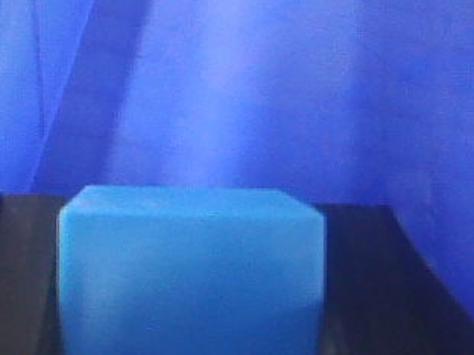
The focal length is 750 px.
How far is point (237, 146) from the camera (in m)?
0.417
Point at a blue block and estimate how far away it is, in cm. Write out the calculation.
Position in the image: (192, 287)
Opposite edges: (63, 334), (316, 334)
Span in pixels = 316 - 63 = 253 px
True span ≈ 3.1 cm
Depth = focal length × true span / span in pixels = 750 × 3.1 / 253 = 9.2 cm
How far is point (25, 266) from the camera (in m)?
0.097
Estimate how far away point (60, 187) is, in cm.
38.4
